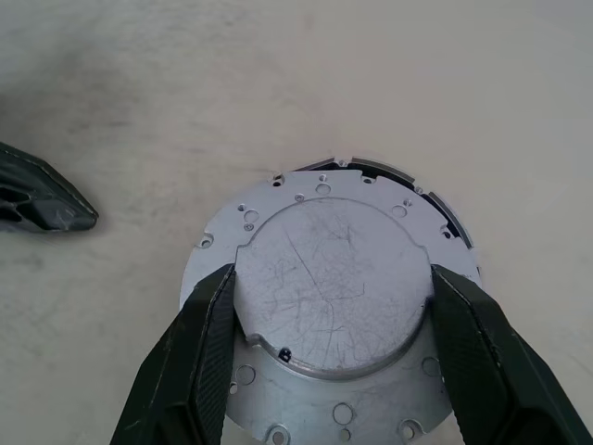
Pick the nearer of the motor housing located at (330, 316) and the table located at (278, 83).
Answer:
That's the motor housing.
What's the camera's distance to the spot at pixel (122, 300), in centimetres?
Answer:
It's about 13.7 centimetres away.
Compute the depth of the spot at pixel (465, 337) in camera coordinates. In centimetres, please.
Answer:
About 7.8 centimetres from the camera.
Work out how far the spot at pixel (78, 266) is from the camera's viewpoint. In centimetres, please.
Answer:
The depth is 14.5 centimetres.
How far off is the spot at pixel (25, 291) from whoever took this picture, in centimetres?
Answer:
The depth is 13.9 centimetres.
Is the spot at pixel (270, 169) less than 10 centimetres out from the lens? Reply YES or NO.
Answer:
NO
